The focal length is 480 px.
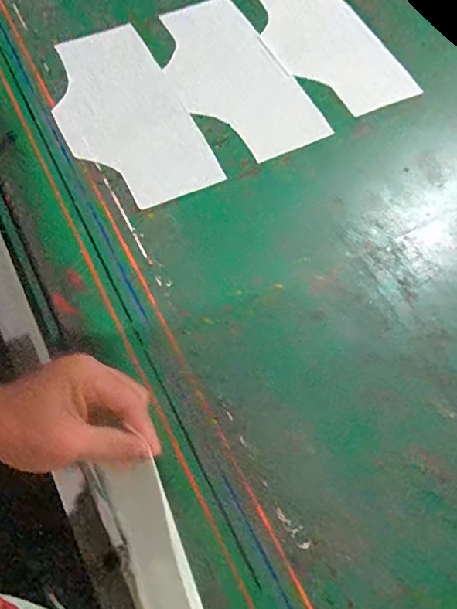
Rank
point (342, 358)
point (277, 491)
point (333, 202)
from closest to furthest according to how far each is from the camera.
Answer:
point (277, 491), point (342, 358), point (333, 202)

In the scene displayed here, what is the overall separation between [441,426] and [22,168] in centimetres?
60.9

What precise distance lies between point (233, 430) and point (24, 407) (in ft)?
0.718

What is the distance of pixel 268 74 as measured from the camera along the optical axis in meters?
0.719

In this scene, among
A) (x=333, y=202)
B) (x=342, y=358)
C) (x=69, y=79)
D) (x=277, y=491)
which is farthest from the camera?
(x=69, y=79)

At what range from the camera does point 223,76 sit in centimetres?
71.2

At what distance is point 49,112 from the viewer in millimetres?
666

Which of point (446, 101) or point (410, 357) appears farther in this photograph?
point (446, 101)

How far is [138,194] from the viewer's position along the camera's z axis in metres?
0.615

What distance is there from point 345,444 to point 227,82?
53.0 cm

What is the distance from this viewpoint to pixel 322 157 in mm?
661

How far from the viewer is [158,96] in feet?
2.266

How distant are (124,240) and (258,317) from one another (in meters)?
0.188

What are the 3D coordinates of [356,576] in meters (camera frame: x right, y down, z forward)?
(0.120, 0.255, 0.462)

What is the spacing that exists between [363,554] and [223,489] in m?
0.147

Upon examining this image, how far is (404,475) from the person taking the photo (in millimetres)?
505

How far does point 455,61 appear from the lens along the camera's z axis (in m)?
0.759

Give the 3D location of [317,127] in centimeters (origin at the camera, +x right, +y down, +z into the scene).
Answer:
(12.6, -25.2, 68.1)

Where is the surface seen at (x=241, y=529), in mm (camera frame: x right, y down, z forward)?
(12, 214, 466)

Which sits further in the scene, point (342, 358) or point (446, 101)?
point (446, 101)

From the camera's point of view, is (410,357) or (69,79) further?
(69,79)

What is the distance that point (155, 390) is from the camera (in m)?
0.520

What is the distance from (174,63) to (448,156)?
426 millimetres
